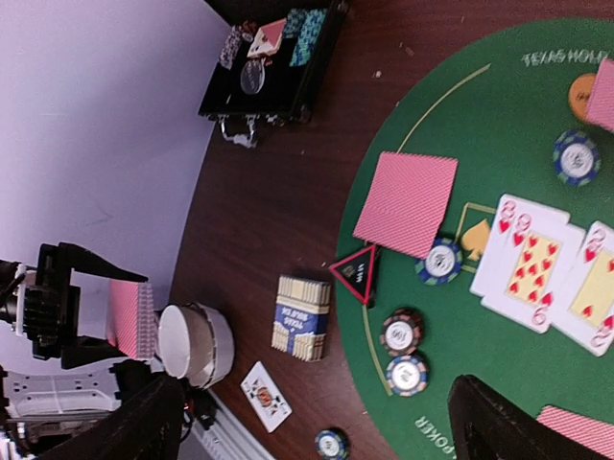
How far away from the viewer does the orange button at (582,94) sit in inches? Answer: 7.8 inches.
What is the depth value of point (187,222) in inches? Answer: 24.4 inches.
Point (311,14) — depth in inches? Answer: 15.9 inches.
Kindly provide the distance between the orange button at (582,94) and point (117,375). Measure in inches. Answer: 27.7 inches.
